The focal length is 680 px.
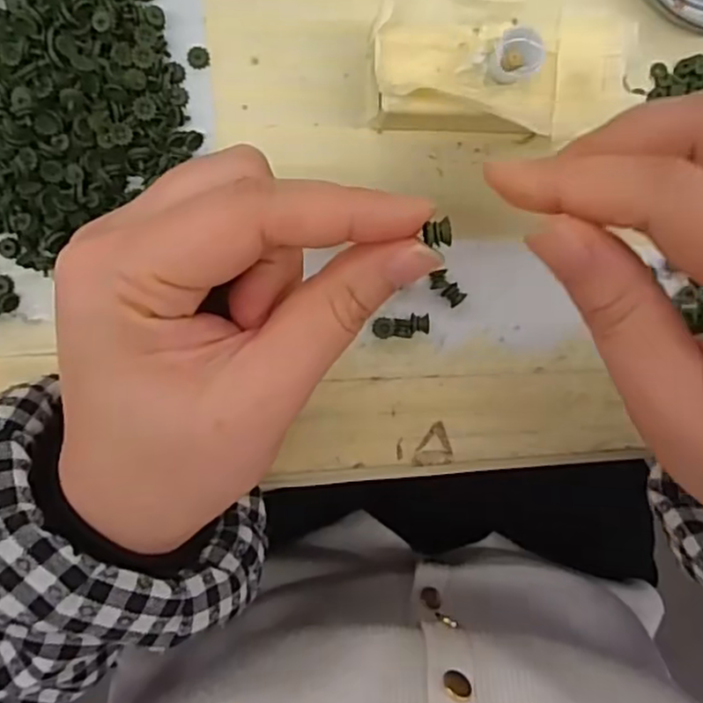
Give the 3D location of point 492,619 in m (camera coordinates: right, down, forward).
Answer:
(0.070, 0.131, 0.337)

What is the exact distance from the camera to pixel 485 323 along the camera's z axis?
0.249 m

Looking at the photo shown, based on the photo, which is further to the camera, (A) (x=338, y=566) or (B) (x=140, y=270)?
(A) (x=338, y=566)

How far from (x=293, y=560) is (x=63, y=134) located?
0.254 meters

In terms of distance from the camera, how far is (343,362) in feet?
0.822

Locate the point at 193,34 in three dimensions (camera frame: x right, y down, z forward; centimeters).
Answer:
(-5.3, -10.8, 22.7)

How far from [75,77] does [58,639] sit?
16.7cm

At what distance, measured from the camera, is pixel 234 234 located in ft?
0.500

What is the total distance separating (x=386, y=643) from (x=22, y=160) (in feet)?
0.694

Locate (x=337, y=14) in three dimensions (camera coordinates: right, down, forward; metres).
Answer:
(-0.004, -0.118, 0.229)

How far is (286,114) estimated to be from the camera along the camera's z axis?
234mm

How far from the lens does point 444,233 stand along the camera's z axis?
0.167 metres

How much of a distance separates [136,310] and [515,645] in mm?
196

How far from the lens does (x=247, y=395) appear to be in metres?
0.168

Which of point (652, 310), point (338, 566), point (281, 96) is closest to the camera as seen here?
point (652, 310)

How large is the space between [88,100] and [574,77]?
156mm

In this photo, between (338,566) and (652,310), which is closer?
(652,310)

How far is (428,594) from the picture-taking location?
33.4 cm

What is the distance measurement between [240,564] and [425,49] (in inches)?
6.59

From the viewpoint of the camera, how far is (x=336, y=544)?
0.388 meters

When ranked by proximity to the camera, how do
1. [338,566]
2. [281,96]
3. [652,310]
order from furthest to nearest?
[338,566], [281,96], [652,310]

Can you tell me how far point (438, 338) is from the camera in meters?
0.250

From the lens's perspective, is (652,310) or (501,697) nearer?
(652,310)
